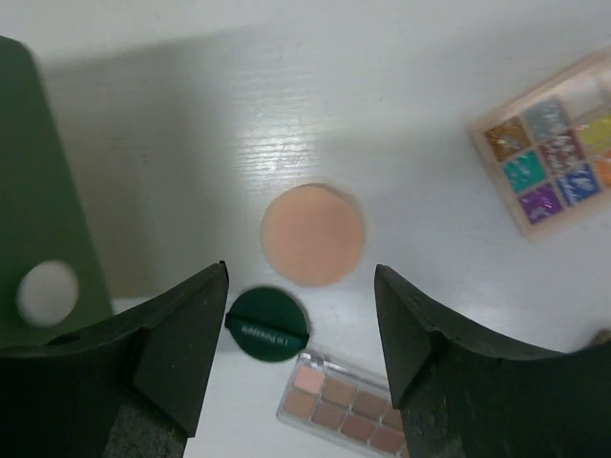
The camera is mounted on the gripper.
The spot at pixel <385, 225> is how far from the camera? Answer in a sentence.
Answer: It's about 21.4 cm away.
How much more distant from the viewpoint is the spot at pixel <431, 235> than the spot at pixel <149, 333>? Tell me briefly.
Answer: About 13.0 cm.
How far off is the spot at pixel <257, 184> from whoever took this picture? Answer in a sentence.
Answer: The spot at pixel <257, 184> sits about 21.9 cm away.
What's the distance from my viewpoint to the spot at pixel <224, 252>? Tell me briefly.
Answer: About 23.3 cm from the camera.
